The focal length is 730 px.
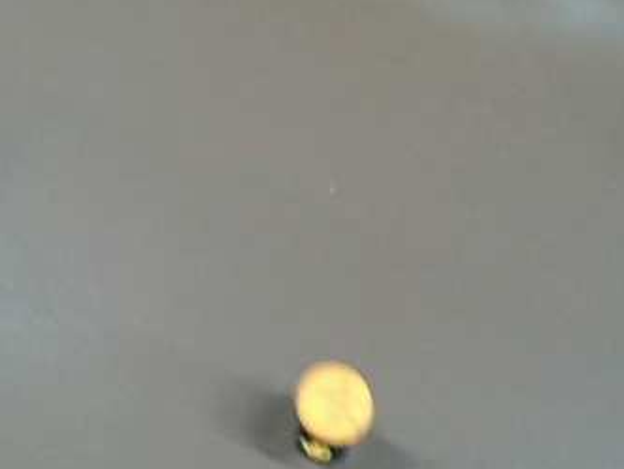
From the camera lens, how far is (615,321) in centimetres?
47.4

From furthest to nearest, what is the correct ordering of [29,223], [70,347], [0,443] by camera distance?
[29,223], [70,347], [0,443]

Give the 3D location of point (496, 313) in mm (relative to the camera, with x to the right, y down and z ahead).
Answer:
(115, 50, 473)

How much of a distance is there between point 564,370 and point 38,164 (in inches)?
14.70

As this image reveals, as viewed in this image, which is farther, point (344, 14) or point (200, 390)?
point (344, 14)

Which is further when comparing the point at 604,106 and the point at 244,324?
the point at 604,106

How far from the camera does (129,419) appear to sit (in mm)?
432

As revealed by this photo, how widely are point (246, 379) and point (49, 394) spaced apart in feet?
0.397

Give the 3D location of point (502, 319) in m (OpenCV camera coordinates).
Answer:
(0.119, 0.053, 0.471)

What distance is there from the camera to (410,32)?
22.15 inches

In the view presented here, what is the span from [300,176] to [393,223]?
0.232 feet

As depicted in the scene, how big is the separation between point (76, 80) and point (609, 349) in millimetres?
410

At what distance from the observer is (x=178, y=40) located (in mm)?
551

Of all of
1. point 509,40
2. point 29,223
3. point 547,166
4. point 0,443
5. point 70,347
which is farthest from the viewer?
point 509,40

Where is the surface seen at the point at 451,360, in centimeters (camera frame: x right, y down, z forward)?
(8.5, 7.8, 45.8)

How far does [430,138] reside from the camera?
20.66 inches

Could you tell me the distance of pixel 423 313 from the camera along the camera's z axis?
470 mm

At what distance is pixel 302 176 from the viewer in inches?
19.97

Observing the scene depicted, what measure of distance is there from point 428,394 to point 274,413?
0.094 metres

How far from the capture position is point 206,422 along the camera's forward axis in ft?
1.423

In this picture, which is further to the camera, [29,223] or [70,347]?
[29,223]

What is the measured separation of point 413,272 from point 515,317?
0.225 feet

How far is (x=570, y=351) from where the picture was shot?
46.4cm
